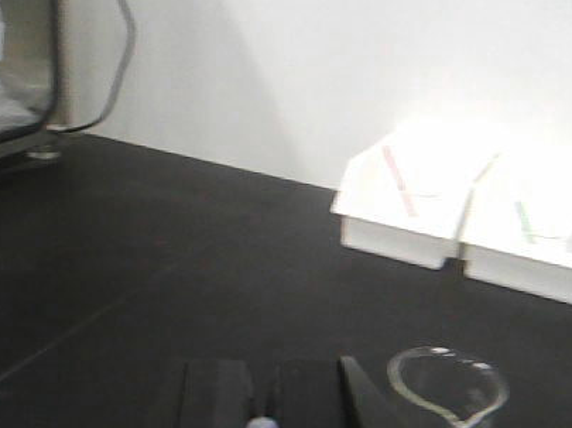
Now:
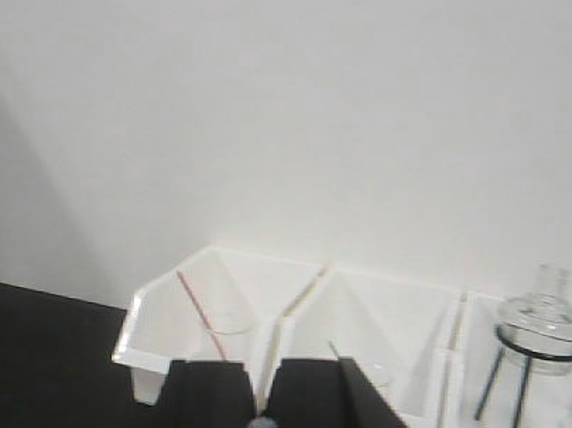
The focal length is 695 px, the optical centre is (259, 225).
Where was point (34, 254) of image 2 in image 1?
[242, 135]
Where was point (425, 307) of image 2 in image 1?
out of view
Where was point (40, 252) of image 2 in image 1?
[247, 133]
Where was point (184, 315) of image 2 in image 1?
[386, 181]
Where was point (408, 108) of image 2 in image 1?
out of view
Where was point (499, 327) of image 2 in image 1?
out of view
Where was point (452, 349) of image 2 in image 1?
out of view
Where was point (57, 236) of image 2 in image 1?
[263, 120]
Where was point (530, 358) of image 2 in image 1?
out of view
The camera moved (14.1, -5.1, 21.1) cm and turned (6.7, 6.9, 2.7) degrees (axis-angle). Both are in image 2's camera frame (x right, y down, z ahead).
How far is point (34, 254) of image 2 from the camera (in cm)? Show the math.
Match in image 1: (242, 135)
Lens distortion: small
Without the rotation = (242, 135) rotated by (-6.7, -6.9, -2.7) degrees = (156, 219)
Disparity in x = 156 - 34 = 122 px
Pixels from centre = 156 - 259 = -103 px
Depth = (focal length × move right - pixels from centre × move ahead) / disparity = (695 × 14.1 - (-103) × 21.1) / 122 = (9799.5 - (-2173.3)) / 122 = 11972.8 / 122 = 98.1 cm
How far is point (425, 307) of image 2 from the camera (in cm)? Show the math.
Match in image 1: out of view, so can't triangulate
Depth ≈ 79.4 cm
